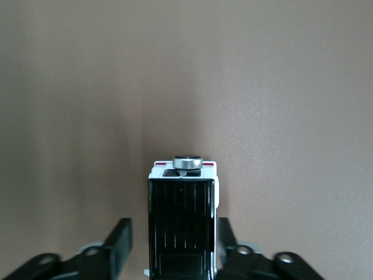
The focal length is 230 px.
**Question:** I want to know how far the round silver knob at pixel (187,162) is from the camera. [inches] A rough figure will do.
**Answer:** 6

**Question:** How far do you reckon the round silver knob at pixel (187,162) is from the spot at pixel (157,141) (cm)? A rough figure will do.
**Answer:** 5

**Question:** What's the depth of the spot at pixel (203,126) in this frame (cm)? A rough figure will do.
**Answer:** 19

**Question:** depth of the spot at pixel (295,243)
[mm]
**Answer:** 192

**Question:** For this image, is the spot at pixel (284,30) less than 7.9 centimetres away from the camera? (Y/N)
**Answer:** N

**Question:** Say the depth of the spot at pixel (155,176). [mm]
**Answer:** 146

